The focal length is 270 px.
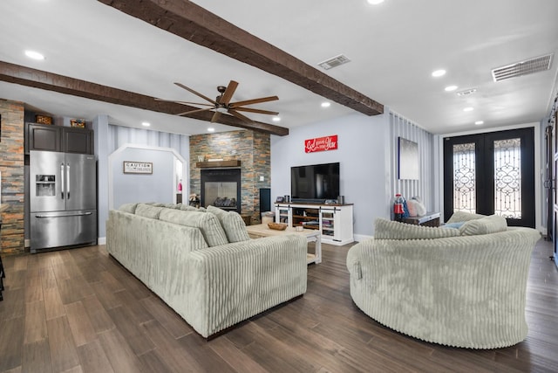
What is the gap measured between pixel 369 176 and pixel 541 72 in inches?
108

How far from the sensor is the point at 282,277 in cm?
250

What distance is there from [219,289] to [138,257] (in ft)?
5.59

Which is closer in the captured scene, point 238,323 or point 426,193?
point 238,323

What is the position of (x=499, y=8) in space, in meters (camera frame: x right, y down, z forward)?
(1.85, -1.50, 2.24)

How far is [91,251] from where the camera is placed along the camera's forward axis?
15.7 feet

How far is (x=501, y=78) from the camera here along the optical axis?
3637mm

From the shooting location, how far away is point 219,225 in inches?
91.9

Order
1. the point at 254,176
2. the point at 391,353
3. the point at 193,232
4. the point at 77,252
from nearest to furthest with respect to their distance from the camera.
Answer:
the point at 391,353 < the point at 193,232 < the point at 77,252 < the point at 254,176

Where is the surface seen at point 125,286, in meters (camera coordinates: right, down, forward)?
(-1.75, 1.14, 3.03)

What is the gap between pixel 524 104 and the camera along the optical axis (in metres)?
4.73

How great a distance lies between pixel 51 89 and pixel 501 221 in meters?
5.34

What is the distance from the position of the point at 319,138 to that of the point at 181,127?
3311mm

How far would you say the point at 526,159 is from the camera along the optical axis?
20.0ft

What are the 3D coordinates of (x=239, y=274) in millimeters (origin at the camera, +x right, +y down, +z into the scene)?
(-319, 708, 2135)

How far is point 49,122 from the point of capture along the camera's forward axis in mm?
5199

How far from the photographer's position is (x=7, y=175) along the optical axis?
448 cm

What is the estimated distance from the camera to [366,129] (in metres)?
5.21

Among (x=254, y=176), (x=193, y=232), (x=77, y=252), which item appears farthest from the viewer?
(x=254, y=176)

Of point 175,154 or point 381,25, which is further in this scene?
point 175,154

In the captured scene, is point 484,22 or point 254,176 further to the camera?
point 254,176

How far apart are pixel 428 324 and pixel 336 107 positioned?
13.1ft

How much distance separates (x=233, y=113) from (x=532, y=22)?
3490mm
